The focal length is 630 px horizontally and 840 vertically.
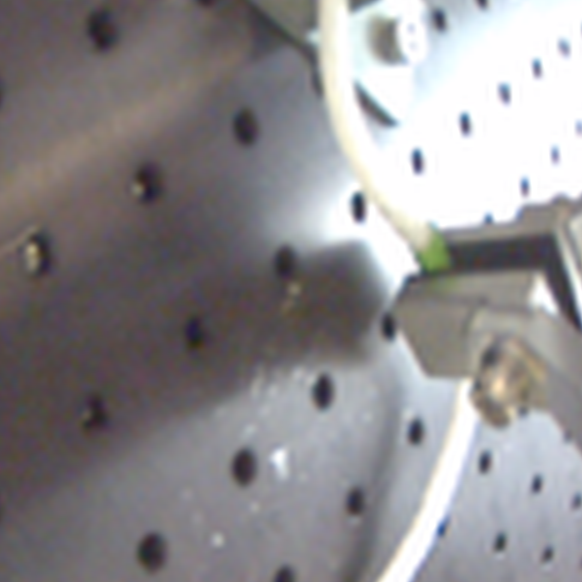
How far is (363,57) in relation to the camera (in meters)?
0.147

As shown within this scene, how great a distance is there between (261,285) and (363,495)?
5.0 centimetres

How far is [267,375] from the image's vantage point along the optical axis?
0.134m

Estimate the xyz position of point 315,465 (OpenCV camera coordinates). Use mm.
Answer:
(5, 30, 142)

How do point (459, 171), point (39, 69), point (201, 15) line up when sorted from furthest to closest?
point (459, 171) > point (201, 15) > point (39, 69)

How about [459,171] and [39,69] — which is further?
[459,171]

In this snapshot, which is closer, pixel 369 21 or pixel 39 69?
pixel 39 69

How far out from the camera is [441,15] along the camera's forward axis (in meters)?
0.173

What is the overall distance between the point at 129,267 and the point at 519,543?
0.493 ft

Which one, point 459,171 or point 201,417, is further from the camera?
point 459,171

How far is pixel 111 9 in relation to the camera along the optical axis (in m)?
0.112

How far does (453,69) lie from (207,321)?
0.310 feet

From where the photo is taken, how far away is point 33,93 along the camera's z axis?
10.3 centimetres

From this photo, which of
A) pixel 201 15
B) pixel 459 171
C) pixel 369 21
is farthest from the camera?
pixel 459 171

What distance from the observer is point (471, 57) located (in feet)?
0.585

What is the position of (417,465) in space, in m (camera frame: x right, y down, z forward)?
(0.034, 0.035, 0.164)

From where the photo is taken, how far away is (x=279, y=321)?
0.446 feet

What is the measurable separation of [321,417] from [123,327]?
0.166 ft

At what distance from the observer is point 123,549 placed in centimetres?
11.4

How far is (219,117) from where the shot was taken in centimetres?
12.7

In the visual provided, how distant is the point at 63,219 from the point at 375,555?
3.88 inches

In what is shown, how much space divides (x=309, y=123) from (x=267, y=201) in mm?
18

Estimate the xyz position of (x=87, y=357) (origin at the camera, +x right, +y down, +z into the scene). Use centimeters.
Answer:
(-3.7, 0.9, 11.0)
